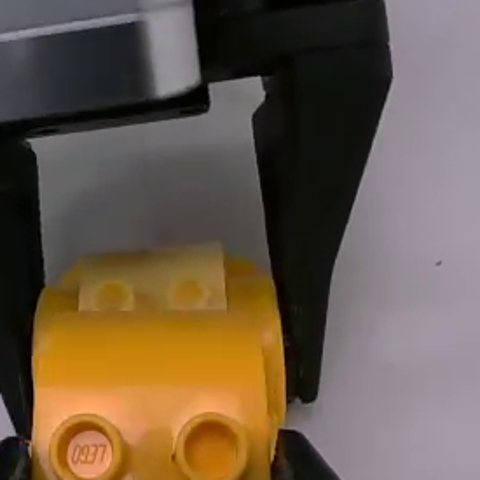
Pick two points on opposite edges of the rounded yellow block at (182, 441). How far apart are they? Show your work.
Actual size ~ 3.2 cm
Opposite edges: (31, 438), (277, 444)
Size in the image = sqrt((277 - 31)**2 + (444 - 438)**2) = 246 px
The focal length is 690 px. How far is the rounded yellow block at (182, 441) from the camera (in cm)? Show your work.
Distance from the camera = focal length * actual size / size in the image = 690 * 3.2 / 246 = 9.0 cm
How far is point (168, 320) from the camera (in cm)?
10.1
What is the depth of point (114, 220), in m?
0.21
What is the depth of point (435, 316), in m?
0.18
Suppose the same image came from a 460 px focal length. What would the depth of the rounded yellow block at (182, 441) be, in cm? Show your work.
Distance from the camera = focal length * actual size / size in the image = 460 * 3.2 / 246 = 6.0 cm
